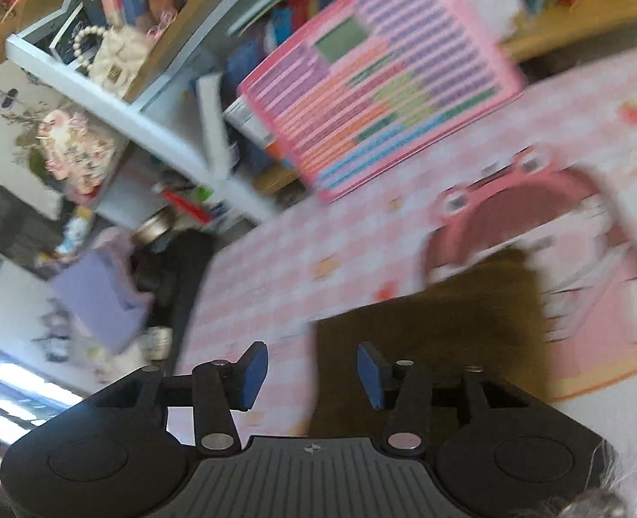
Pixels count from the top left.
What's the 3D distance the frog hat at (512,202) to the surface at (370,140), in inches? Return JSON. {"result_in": 7.7}
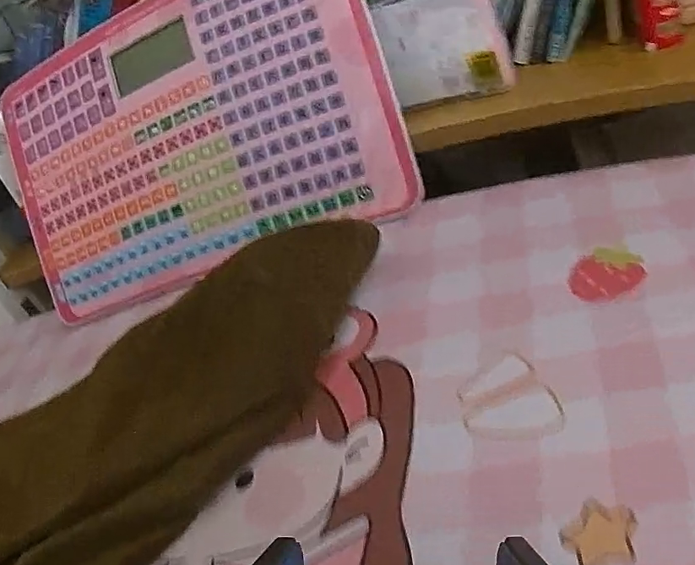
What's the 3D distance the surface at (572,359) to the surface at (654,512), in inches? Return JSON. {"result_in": 3.2}
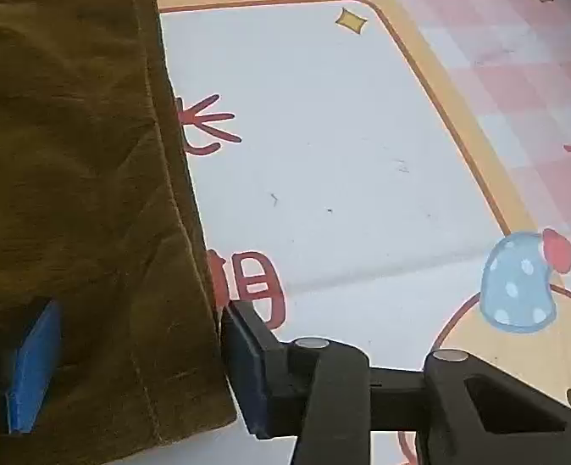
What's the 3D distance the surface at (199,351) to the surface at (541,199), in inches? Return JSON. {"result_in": 5.6}
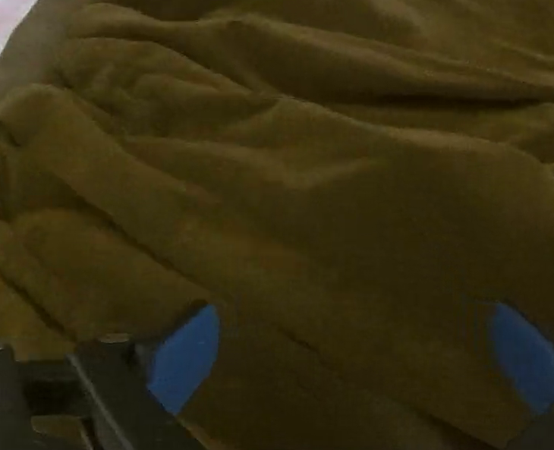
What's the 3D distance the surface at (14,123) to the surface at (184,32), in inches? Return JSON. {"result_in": 3.8}
